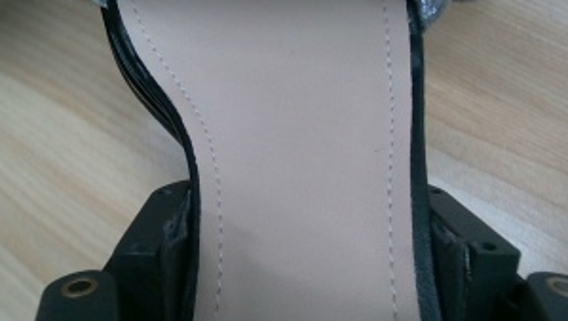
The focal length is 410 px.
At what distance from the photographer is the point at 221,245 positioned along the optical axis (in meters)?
0.079

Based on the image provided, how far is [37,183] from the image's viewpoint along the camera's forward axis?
179 mm

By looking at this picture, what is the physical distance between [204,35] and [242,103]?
0.019 meters

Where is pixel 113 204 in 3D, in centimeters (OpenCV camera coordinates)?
(-7.3, 1.9, 17.2)

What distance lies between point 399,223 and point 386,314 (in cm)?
1.7

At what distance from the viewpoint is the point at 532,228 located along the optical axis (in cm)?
15.2

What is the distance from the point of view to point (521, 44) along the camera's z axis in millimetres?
178

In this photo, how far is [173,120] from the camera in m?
0.089

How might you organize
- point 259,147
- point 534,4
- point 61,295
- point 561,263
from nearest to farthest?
point 61,295 < point 259,147 < point 561,263 < point 534,4

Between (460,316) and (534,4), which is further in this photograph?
(534,4)

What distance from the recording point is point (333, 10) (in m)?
0.093

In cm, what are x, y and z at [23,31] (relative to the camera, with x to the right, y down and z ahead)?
(-13.7, -6.8, 21.1)

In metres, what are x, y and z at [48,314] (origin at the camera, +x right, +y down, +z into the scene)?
(-0.035, 0.023, 0.057)

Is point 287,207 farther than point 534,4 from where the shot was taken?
No

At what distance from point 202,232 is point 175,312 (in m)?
0.016

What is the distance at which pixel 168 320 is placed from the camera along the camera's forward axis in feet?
0.230

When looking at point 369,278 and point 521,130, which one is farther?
point 521,130

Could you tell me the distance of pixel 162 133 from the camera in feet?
0.595

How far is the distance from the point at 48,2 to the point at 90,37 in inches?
1.46

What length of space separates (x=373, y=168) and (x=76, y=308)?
58 millimetres

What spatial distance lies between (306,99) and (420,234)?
0.116ft

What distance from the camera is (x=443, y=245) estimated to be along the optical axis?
79 millimetres

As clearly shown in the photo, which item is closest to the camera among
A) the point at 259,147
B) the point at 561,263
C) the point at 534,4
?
the point at 259,147
